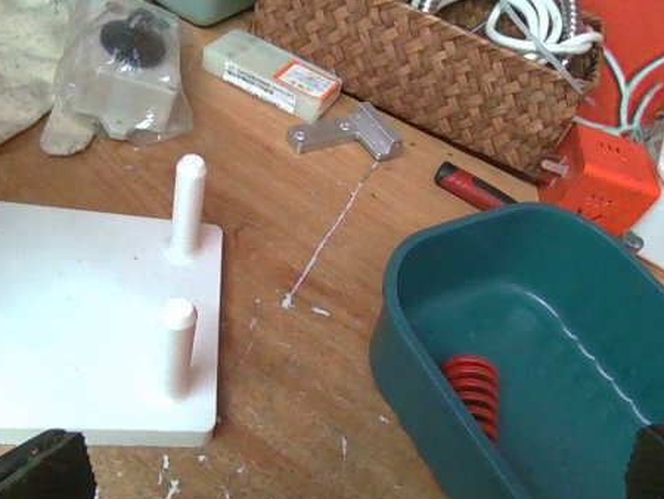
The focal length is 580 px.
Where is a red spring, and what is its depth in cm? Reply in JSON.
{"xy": [471, 377], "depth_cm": 28.2}
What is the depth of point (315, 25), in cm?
42.8
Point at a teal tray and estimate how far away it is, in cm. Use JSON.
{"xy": [524, 285], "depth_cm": 36.0}
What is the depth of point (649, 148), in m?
0.450
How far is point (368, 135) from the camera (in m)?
0.422
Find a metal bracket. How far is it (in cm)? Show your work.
Pixel: (366, 126)
Edges: (301, 124), (397, 133)
Size in the image = √((397 - 301)² + (133 - 124)²) = 96 px
True size ≈ 7.0 cm
Depth = focal length · true size / size in the image = 580 · 7.0 / 96 = 42.3 cm
